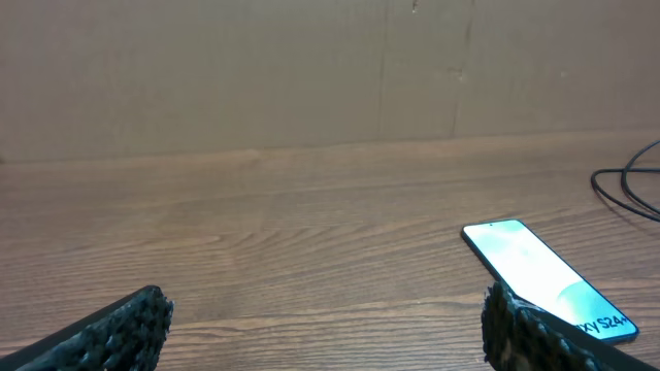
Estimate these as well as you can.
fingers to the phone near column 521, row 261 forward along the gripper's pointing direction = 19.8 cm
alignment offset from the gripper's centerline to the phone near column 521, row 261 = right: 19.2 cm, then down: 14.4 cm
